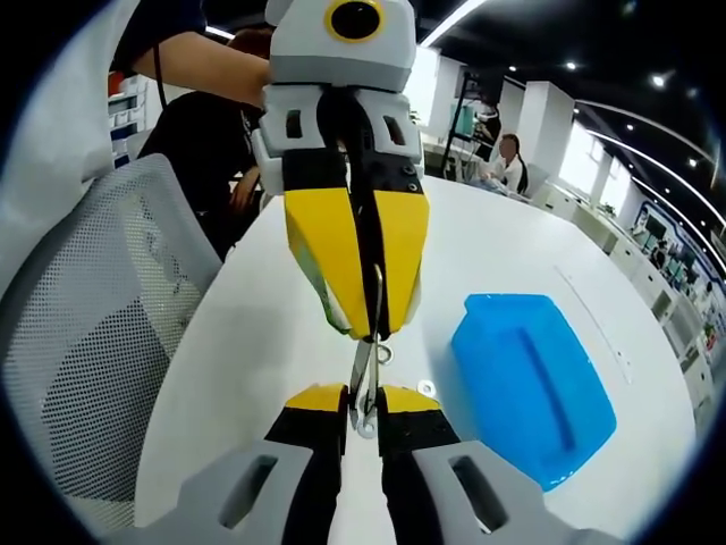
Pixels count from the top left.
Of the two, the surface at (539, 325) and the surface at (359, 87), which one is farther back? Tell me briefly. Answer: The surface at (539, 325), I'd say.
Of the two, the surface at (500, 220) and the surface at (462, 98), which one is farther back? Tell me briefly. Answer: The surface at (462, 98), I'd say.
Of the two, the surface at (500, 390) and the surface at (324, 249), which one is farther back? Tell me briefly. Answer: The surface at (500, 390), I'd say.
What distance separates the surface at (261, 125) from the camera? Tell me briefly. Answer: About 3 inches from the camera.
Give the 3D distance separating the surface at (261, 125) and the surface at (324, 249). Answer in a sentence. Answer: It comes to 3 inches.
